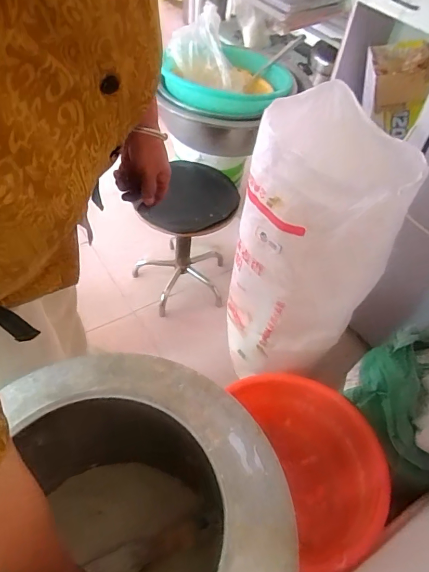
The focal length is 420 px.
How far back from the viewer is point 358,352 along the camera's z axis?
1.356m

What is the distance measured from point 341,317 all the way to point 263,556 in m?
0.674

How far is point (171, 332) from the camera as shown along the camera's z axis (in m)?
1.442

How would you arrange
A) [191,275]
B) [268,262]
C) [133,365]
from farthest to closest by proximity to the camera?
[191,275], [268,262], [133,365]

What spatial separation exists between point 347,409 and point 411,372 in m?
0.172

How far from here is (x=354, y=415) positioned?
39.30 inches

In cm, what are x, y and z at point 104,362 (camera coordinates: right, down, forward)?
(-12.6, 8.8, 47.2)

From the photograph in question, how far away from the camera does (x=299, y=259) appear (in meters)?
0.871

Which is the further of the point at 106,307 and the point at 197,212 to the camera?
the point at 106,307

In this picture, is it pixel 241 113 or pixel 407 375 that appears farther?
pixel 241 113

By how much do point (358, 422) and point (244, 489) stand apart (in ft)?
2.260

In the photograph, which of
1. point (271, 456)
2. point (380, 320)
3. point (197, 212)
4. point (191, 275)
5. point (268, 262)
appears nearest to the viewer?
point (271, 456)

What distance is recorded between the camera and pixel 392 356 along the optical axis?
982 millimetres

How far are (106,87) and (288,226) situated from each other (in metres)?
0.602

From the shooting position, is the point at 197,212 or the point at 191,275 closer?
the point at 197,212

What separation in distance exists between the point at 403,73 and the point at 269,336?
1.508 meters

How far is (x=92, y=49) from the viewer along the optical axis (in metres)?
0.241

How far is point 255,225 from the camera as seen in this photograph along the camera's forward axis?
2.958 feet

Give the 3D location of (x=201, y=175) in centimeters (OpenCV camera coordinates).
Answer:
(-4.1, -33.4, 128.2)

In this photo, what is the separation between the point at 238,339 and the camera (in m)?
1.193

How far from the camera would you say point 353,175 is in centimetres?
79.9

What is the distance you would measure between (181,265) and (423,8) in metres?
1.306

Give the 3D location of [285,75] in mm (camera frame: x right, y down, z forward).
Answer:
(238, -707, 1443)
